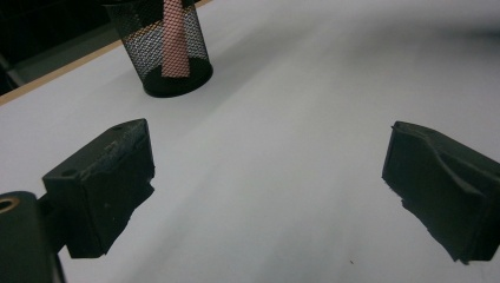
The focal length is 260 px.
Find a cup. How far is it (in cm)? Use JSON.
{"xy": [168, 50], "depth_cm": 25.6}
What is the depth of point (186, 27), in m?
0.255
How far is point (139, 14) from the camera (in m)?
0.226
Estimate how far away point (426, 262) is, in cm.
12.3
